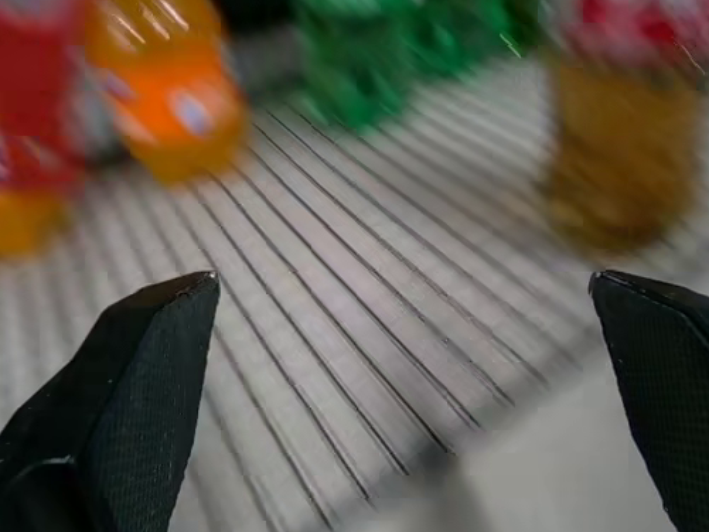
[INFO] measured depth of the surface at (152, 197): 27 cm
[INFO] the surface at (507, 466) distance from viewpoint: 14 cm
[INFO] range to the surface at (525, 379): 16 cm
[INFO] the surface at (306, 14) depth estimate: 26 cm
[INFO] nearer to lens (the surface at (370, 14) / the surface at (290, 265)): the surface at (290, 265)
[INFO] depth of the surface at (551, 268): 19 cm
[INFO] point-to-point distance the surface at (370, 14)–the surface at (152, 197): 13 cm
